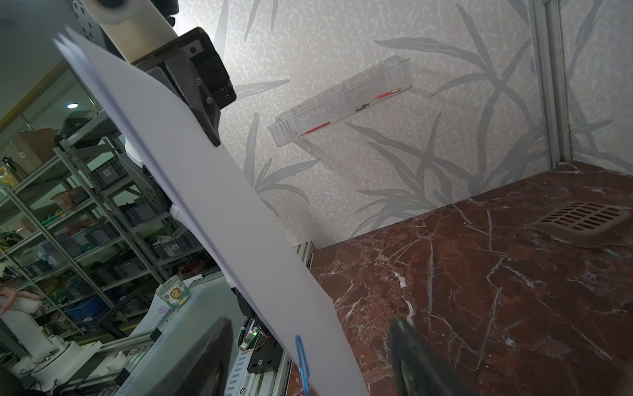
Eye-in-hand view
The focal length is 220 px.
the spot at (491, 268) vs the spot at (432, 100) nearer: the spot at (491, 268)
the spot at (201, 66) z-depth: 231 mm
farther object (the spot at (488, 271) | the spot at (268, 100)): the spot at (268, 100)
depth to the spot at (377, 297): 462 mm
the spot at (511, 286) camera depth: 359 mm
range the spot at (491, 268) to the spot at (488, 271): 9 mm
